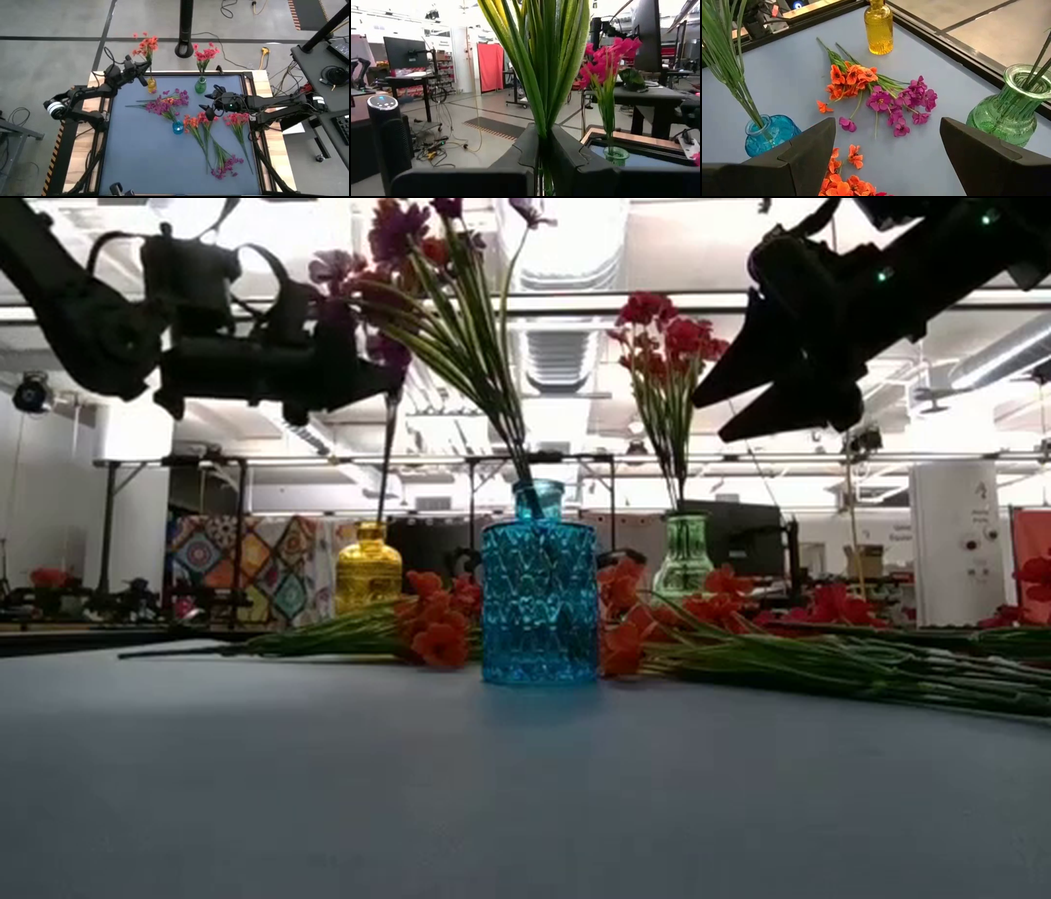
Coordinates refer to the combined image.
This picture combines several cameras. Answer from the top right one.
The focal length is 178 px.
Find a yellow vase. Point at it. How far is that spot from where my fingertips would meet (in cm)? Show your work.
Where the fingertips would meet: pixel (892, 127), depth ~ 10.9 cm
Yellow vase: pixel (879, 26), depth ~ 39.1 cm
Ahead = object depth - fingertip depth = 39.1 - 10.9 = 28.2 cm
Right of the fingertips ~ -0.3 cm
Down from the fingertips ~ -17.4 cm
Distance = sqrt(ahead**2 + right**2 + down**2) = sqrt(28.2**2 + (-0.3)**2 + (-17.4)**2) = 33.1 cm
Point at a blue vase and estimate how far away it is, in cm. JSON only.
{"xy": [766, 138], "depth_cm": 21.2}
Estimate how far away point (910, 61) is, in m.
0.417
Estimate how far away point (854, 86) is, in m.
0.340
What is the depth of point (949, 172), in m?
0.253
